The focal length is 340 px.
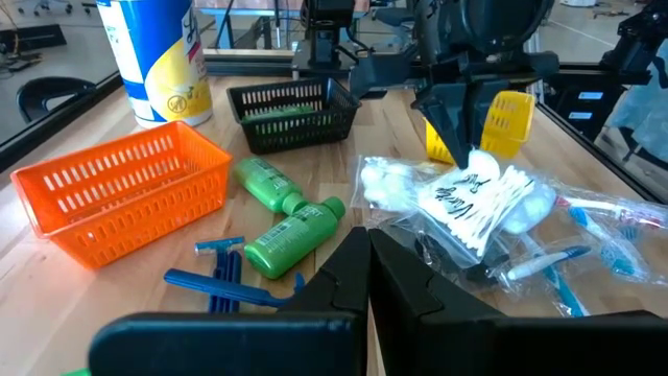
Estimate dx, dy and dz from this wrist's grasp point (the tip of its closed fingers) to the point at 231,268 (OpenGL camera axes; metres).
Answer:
(-0.096, -0.044, -0.165)

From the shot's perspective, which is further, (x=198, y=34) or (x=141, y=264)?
(x=198, y=34)

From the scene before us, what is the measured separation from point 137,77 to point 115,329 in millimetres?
483

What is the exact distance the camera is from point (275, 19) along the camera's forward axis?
1.764 meters

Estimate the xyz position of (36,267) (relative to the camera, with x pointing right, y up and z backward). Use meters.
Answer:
(-0.251, -0.064, -0.279)

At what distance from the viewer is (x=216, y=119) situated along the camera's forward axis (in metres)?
0.510

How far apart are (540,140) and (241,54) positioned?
1.897 ft

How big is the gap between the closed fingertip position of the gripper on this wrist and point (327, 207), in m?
0.208

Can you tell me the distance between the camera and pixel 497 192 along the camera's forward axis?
0.275 meters

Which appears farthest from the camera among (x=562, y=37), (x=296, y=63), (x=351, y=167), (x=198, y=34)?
(x=562, y=37)

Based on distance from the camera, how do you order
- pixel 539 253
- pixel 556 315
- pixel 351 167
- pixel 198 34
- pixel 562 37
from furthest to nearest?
pixel 562 37 > pixel 198 34 > pixel 351 167 > pixel 539 253 > pixel 556 315

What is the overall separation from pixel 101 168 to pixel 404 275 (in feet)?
1.197

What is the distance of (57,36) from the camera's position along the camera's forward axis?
3669 mm

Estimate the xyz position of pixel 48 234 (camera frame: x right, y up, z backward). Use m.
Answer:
(-0.202, -0.030, -0.235)

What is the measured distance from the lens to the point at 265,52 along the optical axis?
2.545ft

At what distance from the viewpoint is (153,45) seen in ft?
1.334

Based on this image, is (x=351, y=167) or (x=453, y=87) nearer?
(x=453, y=87)

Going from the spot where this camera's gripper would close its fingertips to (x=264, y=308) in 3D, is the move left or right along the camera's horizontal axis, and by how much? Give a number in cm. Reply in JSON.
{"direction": "left", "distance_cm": 6.4}

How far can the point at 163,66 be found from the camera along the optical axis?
42.4cm

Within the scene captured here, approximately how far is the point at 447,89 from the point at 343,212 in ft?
0.474

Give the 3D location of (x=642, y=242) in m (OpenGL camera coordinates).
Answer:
(0.288, -0.049, -0.315)

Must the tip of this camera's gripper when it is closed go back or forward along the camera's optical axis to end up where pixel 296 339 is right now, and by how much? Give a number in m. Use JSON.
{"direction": "back", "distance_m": 0.075}

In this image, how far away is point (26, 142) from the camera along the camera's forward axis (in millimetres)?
422

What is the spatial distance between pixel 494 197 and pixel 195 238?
0.263m

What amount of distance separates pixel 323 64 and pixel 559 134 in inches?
16.56

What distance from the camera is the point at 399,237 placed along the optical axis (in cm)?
30.1

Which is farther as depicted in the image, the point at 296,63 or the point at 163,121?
the point at 296,63
